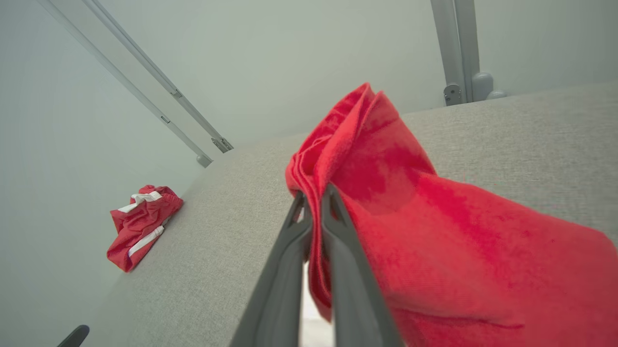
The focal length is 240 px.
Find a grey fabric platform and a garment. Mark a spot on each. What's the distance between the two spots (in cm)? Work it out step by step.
Grey fabric platform: pixel (526, 145), depth ≈ 24.1 cm
Garment: pixel (140, 218), depth ≈ 46.7 cm
Offset across the image ≈ 57.6 cm
Depth offset = 46.7 − 24.1 = 22.6 cm
Straight-line distance = √(offset across the image² + depth offset²) = √(57.6² + 22.6²) = 61.9 cm
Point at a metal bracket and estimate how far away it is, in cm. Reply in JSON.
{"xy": [451, 90], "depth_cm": 55.9}
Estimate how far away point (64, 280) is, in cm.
65.7
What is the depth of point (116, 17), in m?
0.850
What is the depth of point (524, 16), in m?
0.410
